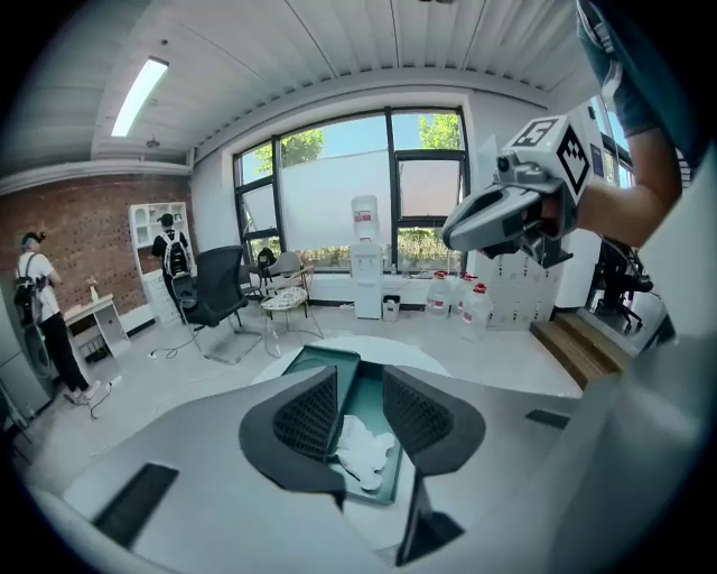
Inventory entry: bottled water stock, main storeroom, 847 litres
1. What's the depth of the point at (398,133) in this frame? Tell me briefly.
Depth: 1.75 m.
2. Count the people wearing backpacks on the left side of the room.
Two people
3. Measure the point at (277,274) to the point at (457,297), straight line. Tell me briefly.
I'd say 2.40 m.
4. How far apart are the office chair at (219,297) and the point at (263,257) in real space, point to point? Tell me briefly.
approx 1.45 m
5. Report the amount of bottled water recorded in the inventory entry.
The entry records 847 litres of bottled water.
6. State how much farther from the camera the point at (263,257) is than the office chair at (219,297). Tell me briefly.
Something like 1.30 m.
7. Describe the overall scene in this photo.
A gripper with dark textured fingers reaches over a white round table holding a green container with a crumpled white item in it. Behind it is a bright room with large windows, chairs, a water dispenser and a brick wall, where two people with backpacks stand. At the right, a person's arm is beside another gripper-like device carrying black and white markers.
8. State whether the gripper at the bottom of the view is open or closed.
It is open.
